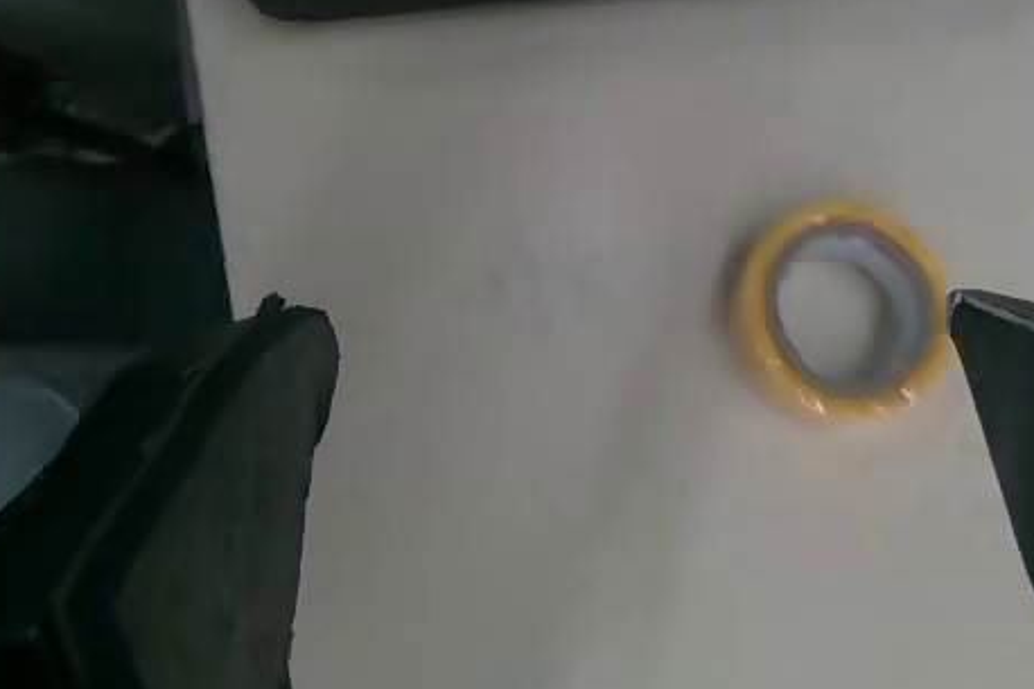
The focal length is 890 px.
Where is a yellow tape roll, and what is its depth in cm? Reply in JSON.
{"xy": [852, 236], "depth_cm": 21.3}
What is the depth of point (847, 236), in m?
0.213
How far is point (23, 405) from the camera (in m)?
0.295
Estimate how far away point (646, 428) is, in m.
0.204
